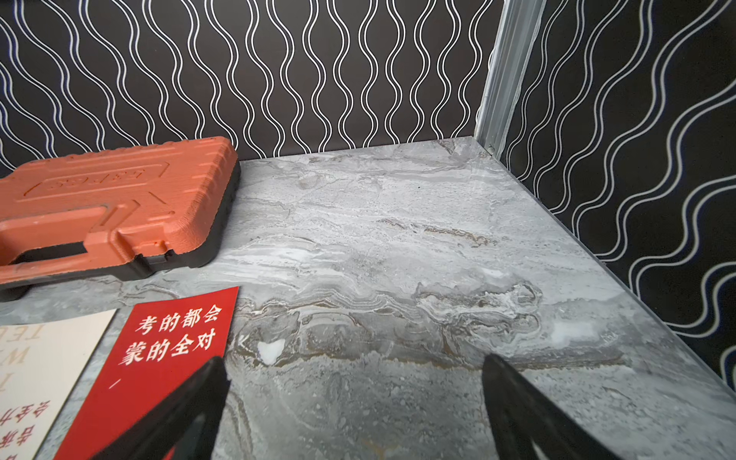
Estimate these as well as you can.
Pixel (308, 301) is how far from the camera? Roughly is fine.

Roughly 23cm

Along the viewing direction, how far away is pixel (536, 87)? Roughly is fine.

Roughly 36cm

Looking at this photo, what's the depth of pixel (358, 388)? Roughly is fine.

Roughly 18cm

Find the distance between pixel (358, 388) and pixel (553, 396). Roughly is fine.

Roughly 13cm

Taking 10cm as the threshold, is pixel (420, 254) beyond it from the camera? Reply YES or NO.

YES

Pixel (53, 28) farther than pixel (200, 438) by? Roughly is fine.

Roughly 27cm

